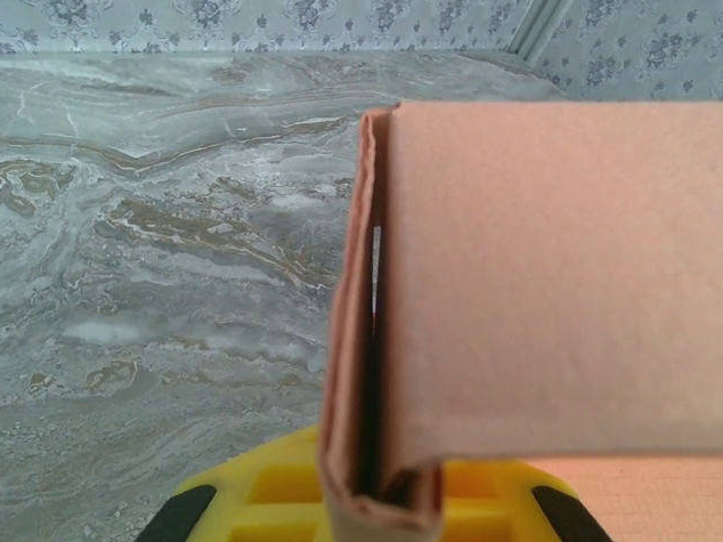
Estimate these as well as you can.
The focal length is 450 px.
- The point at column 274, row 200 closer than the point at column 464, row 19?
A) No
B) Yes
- B
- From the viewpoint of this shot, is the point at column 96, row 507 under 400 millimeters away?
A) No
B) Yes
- B
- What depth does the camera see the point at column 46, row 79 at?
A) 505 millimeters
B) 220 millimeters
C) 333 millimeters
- C
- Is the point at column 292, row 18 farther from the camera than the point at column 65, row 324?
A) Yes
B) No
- A
